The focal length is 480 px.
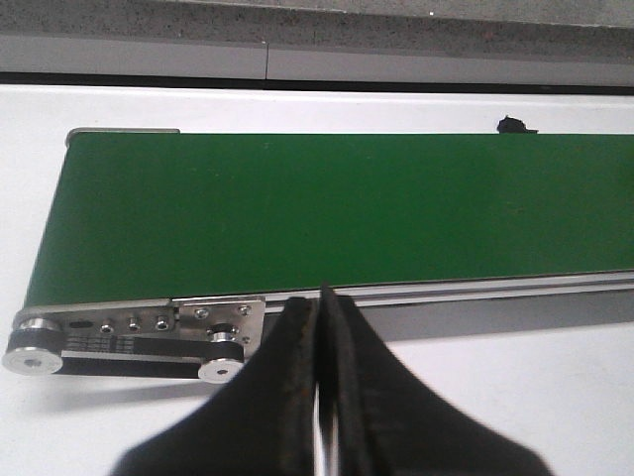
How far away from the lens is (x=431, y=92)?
1.963ft

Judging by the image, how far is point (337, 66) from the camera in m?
0.551

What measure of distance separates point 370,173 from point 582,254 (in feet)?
0.518

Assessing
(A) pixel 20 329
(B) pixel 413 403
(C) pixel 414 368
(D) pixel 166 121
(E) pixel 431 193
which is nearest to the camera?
(B) pixel 413 403

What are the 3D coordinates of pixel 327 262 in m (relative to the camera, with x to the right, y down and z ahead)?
(0.006, 0.029, 0.307)

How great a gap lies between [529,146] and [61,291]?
0.371 m

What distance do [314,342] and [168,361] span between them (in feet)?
0.674

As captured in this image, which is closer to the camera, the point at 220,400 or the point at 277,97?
the point at 220,400

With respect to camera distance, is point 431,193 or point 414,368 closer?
point 414,368

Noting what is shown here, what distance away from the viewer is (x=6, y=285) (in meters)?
0.347

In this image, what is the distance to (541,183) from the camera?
0.387 metres

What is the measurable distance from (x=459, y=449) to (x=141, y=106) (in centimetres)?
50.5

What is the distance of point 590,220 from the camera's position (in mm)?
363

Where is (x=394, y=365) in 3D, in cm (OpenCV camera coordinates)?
(1.3, 2.6, 8.5)

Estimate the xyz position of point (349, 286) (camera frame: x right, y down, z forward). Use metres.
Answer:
(0.019, 0.043, 0.297)

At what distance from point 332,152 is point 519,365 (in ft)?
0.685

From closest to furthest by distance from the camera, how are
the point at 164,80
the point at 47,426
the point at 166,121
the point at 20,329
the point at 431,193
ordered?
the point at 20,329 → the point at 47,426 → the point at 431,193 → the point at 166,121 → the point at 164,80

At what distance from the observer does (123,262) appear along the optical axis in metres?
0.289

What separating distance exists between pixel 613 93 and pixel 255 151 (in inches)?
20.91

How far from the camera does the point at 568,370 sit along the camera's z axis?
35.3 cm

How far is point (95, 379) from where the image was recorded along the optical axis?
31.0 cm

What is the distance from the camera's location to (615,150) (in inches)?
17.00
